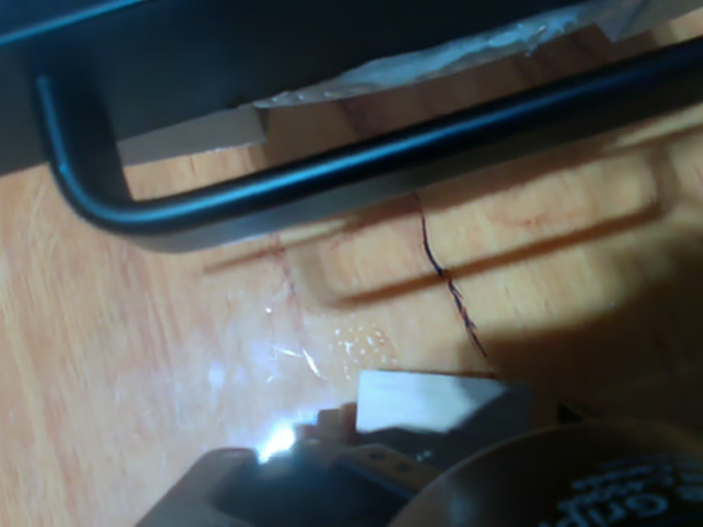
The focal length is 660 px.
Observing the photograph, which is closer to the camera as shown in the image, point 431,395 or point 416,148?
point 416,148

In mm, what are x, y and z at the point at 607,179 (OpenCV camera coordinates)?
(97, -32, 256)

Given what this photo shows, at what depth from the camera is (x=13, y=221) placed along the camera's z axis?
0.258m

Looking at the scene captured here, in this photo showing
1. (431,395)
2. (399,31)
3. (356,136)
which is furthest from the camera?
(356,136)

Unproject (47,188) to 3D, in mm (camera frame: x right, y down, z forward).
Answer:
(-120, -30, 260)

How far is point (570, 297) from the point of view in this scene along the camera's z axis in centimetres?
24.7

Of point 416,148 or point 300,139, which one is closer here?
point 416,148

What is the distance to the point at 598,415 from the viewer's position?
237mm

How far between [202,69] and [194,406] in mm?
164

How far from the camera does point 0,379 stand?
246 mm

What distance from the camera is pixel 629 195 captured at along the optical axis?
0.255m

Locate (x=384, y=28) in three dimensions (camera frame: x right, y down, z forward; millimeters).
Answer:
(5, -39, 110)

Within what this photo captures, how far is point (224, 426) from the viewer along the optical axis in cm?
24.1

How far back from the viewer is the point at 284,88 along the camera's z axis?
12.1cm

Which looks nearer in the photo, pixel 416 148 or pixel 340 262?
pixel 416 148

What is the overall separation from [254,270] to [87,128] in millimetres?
154

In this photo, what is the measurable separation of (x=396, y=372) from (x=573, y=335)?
0.217 ft

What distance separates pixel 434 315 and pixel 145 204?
0.553ft

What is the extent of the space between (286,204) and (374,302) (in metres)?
0.158

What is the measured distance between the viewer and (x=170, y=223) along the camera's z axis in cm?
9.2

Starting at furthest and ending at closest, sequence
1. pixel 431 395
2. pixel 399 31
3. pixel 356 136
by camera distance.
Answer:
pixel 356 136
pixel 431 395
pixel 399 31

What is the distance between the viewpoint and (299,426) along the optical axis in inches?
9.47

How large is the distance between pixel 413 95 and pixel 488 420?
12.8 centimetres
